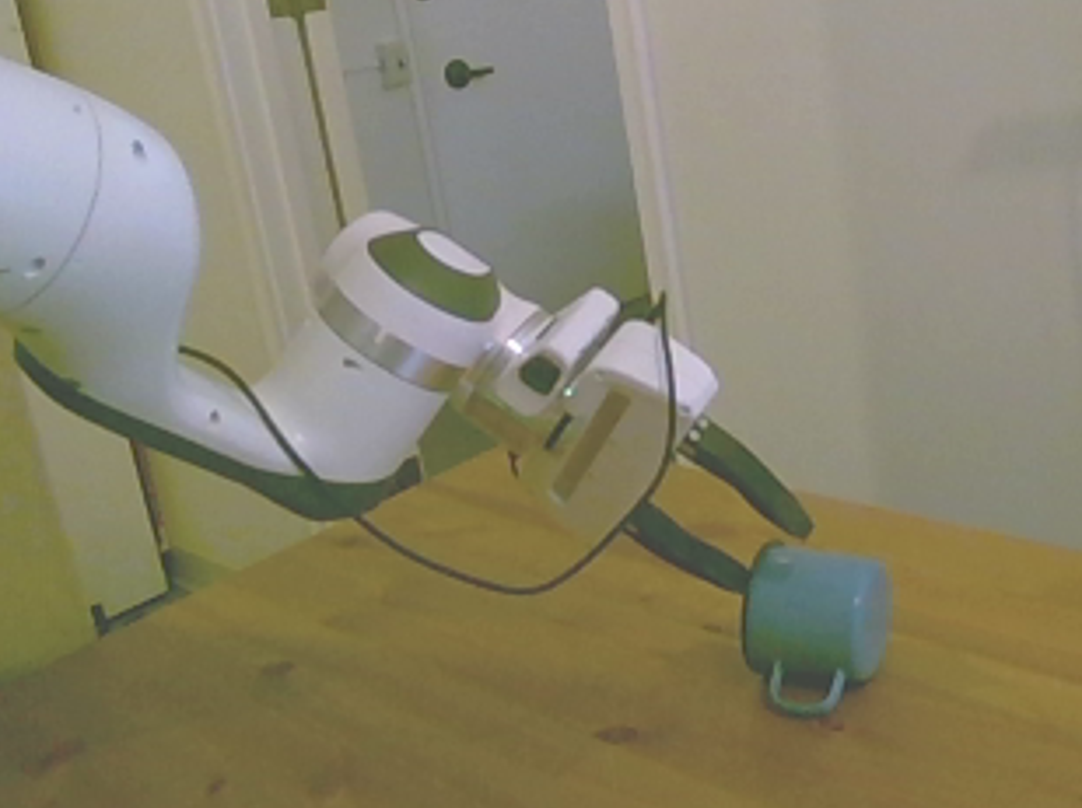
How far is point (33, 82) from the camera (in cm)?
57.9
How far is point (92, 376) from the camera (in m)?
0.643
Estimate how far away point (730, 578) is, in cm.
93.0
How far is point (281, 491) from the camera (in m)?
0.778
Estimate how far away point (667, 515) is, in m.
0.939
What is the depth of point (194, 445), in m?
0.719
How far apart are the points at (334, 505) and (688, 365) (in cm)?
22.2
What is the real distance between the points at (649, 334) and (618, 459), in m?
0.095
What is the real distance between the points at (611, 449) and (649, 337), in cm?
8.8
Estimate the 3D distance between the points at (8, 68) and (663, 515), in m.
0.509
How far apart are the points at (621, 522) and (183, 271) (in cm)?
39.4
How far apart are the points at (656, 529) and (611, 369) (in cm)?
15.4
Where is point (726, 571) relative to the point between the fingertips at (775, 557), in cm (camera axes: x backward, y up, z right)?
-2.6, -1.5, -3.2
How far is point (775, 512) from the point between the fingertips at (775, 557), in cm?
5.6
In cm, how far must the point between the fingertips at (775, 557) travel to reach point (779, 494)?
5.8
